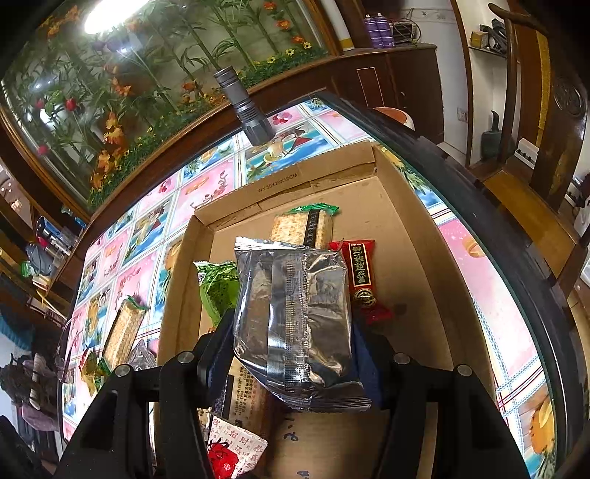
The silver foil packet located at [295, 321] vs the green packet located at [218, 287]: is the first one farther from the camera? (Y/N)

N.

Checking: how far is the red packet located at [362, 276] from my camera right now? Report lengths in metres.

Around 0.136 metres.

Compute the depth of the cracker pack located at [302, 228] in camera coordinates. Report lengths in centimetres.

Around 17.7 centimetres.

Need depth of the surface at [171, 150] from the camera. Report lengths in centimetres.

Around 97.6 centimetres.

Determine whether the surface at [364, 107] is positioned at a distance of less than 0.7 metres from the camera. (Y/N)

Y.

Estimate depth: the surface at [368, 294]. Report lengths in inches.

Around 5.0 inches.

